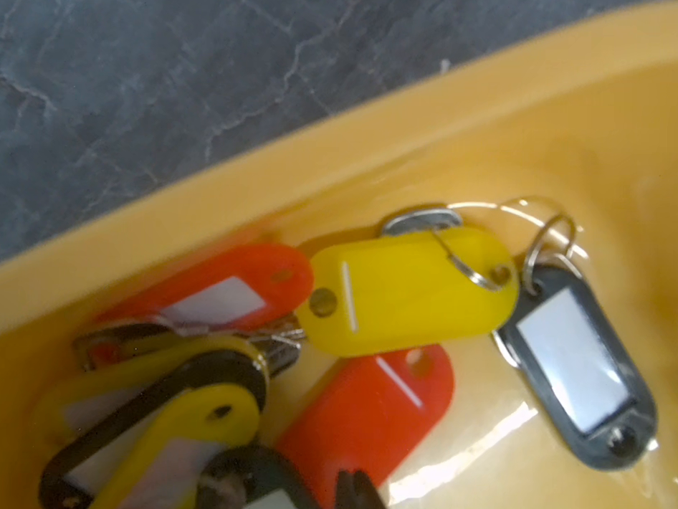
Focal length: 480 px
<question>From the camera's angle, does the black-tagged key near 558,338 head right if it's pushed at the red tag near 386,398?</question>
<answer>No</answer>
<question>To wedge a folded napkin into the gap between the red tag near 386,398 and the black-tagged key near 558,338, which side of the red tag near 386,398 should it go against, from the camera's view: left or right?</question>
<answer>Right</answer>
